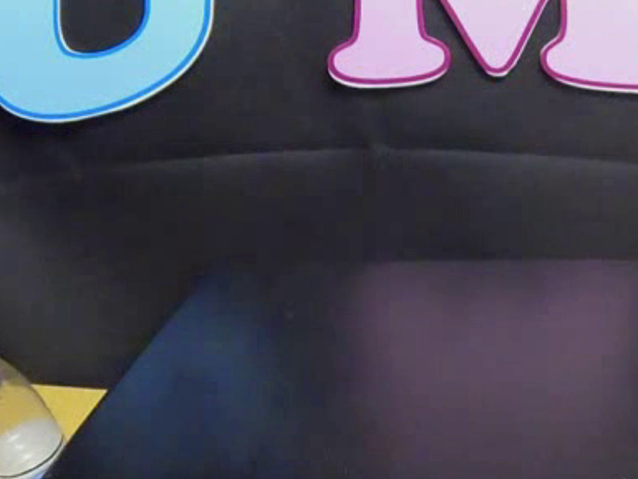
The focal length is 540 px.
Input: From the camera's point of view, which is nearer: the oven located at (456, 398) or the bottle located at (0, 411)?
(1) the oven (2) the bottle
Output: 1
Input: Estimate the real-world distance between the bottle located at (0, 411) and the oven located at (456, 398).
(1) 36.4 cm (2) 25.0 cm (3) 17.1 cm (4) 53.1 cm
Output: 2
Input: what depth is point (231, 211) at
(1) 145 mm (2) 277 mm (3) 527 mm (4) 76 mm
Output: 3
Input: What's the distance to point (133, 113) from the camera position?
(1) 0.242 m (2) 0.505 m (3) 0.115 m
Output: 2
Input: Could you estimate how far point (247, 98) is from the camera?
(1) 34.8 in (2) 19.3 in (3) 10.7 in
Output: 2
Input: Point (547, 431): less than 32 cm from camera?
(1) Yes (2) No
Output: 1
